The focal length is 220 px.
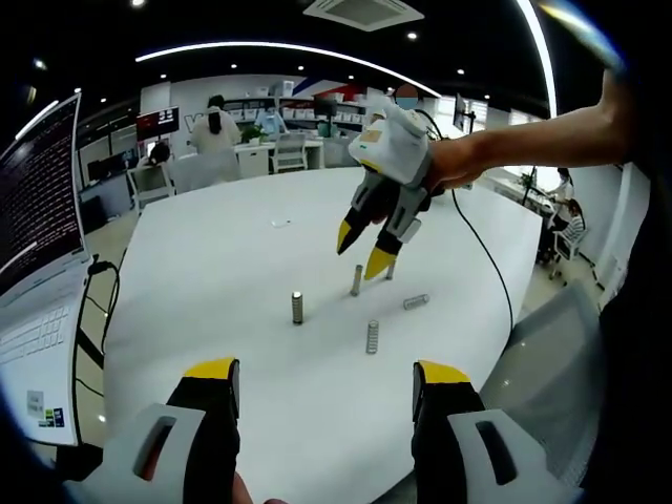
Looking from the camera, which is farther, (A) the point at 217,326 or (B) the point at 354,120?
(B) the point at 354,120

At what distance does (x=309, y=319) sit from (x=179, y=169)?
44.76 inches

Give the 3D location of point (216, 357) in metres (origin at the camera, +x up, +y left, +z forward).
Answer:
(-0.130, 0.155, 0.252)

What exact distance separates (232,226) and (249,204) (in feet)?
0.583

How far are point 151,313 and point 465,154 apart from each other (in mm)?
523

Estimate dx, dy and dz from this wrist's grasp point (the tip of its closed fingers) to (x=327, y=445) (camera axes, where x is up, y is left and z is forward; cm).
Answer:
(-13.5, 0.8, 5.9)

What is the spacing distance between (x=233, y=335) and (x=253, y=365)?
0.061 metres

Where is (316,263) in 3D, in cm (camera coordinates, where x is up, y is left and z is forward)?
(-0.3, 3.0, 44.8)

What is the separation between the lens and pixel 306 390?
23.2cm

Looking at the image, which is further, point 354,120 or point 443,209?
point 354,120

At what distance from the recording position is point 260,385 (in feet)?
0.750

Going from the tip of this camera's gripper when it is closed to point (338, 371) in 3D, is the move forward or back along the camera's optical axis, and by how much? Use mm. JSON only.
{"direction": "forward", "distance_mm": 141}

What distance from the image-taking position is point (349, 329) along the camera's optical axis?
1.033 ft

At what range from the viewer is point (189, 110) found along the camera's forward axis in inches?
139.83

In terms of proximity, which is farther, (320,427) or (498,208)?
(498,208)

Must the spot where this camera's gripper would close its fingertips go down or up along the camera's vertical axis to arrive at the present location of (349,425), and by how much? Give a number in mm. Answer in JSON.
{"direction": "down", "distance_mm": 122}

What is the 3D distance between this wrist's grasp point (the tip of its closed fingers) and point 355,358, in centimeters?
17.4

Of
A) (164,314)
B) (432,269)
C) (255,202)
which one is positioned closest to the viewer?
(164,314)

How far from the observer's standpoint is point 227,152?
115.0 cm

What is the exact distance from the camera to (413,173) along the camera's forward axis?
0.201 m

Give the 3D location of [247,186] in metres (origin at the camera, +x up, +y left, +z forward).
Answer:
(0.338, 0.378, 0.907)

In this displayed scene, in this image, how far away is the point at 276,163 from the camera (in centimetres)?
277.7

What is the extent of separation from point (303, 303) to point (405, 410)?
222 millimetres

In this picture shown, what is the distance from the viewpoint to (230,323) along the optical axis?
30.2 cm

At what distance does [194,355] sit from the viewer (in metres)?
0.246

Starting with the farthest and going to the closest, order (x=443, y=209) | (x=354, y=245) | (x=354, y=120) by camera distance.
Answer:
1. (x=354, y=120)
2. (x=443, y=209)
3. (x=354, y=245)

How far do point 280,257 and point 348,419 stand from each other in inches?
13.31
